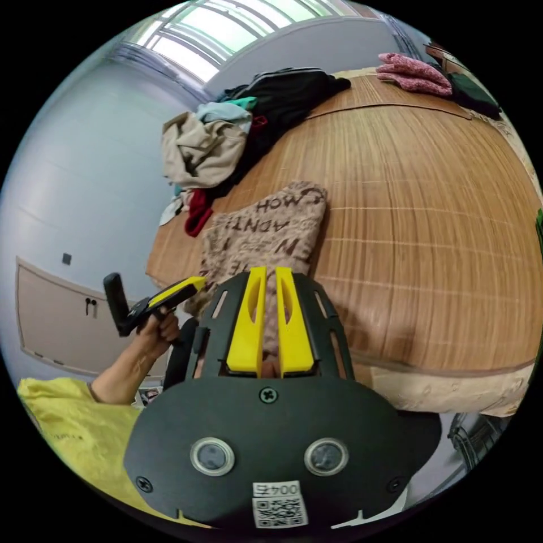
Does the spot at pixel (330, 231) lie beyond 12 cm of the camera?
yes
depth from camera for the spot at pixel (352, 348)
(in centimeters) Digits only.
21.1
Which has more distance from the camera: the spot at pixel (351, 144) or the spot at pixel (225, 361)?
spot at pixel (351, 144)
